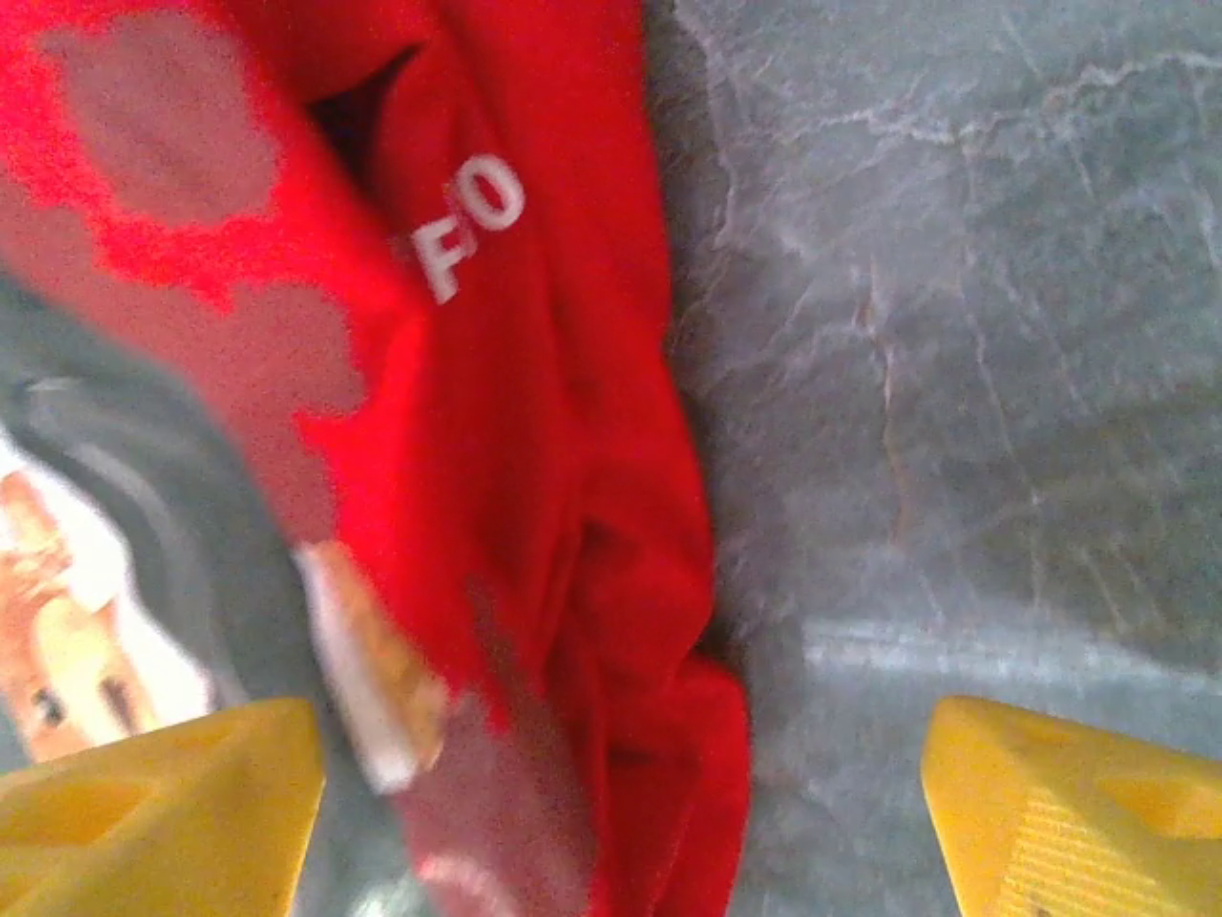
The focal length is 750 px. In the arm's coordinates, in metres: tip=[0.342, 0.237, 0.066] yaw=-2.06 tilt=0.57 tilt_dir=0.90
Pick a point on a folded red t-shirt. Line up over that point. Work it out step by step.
Folded red t-shirt: pixel (554, 478)
Where the gripper would land: (719, 623)
Error right in the picture ≈ -0.017 m
Error up in the picture ≈ 0.027 m
Picture right, in the arm's axes = (cos(yaw), sin(yaw)) = (cos(-2.06), sin(-2.06)) = (-0.470, -0.883)
Picture up, in the arm's axes = (-sin(yaw), cos(yaw)) = (0.883, -0.470)
Move = error right * picture right + error up * picture up = -0.017 * (-0.470, -0.883) + 0.027 * (0.883, -0.470) = (0.032, 0.002) m
New position = tip + move = (0.342, 0.237) + (0.032, 0.002) = (0.374, 0.239) m
Distance to move = sqrt(0.032^2 + 0.002^2) = 0.032 m
Lined up before moving (within 0.02 m)? 0.032 >= 0.02, so no
